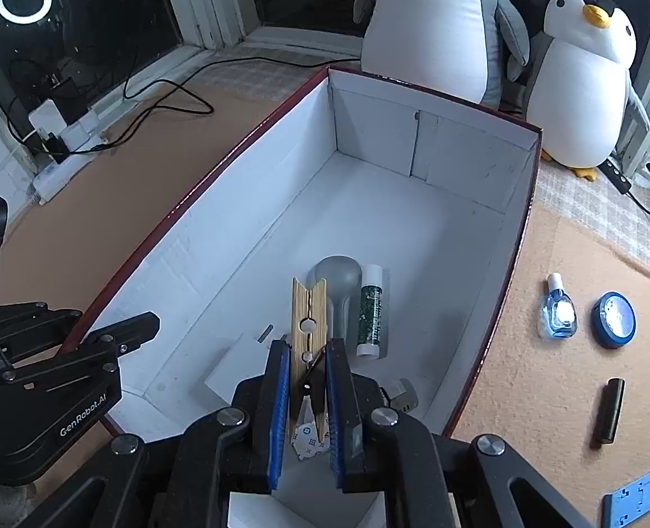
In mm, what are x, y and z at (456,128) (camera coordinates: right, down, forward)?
(110, -111, 256)

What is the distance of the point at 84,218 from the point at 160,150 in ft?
0.431

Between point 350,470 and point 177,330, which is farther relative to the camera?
point 177,330

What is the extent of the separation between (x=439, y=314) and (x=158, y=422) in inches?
8.71

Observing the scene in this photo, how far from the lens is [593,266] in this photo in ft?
0.857

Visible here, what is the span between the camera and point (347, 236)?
0.298 metres

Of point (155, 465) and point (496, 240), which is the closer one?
point (155, 465)

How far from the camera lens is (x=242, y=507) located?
0.142 metres

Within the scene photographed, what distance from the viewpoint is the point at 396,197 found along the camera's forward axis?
0.317 metres

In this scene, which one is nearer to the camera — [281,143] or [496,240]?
[281,143]

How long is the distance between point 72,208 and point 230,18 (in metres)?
0.448

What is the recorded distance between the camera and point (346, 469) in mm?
66

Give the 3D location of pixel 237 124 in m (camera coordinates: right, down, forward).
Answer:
(-0.110, -0.177, 0.403)

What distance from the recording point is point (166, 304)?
223mm

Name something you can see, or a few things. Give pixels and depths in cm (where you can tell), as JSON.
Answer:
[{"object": "black stick", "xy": [608, 412]}, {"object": "wooden clothespin", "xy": [306, 320], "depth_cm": 12.4}, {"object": "small blue bottle", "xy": [557, 309], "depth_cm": 23.0}, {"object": "round blue tin", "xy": [613, 320]}]

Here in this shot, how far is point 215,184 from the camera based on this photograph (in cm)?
21.4

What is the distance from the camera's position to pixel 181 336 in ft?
0.833

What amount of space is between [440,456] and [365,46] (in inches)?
16.78
